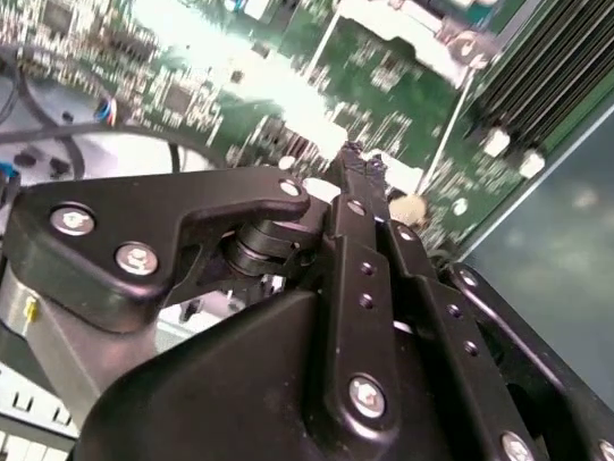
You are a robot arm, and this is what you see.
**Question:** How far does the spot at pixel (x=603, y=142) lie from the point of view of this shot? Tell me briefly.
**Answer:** Along the camera's viewing axis, the spot at pixel (x=603, y=142) is 7.3 in out.

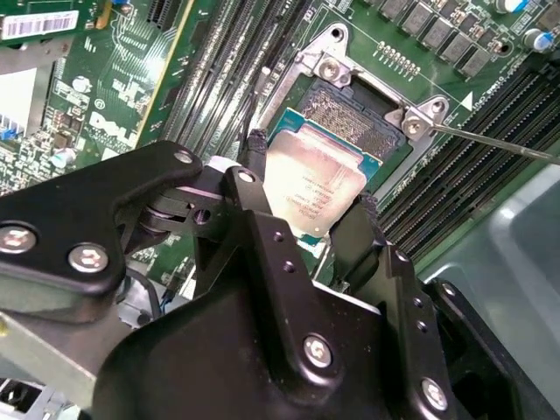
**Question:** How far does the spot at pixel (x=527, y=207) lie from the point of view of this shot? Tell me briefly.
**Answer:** Along the camera's viewing axis, the spot at pixel (x=527, y=207) is 6.7 in out.

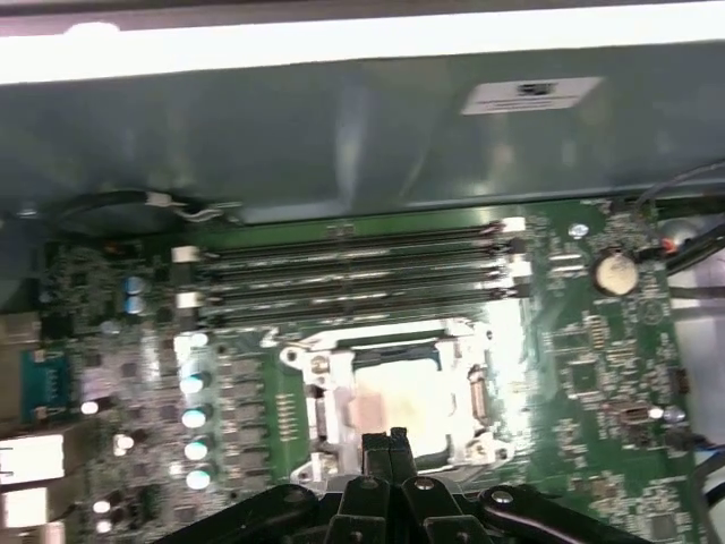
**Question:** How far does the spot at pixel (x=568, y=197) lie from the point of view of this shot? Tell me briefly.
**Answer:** Along the camera's viewing axis, the spot at pixel (x=568, y=197) is 8.8 in out.

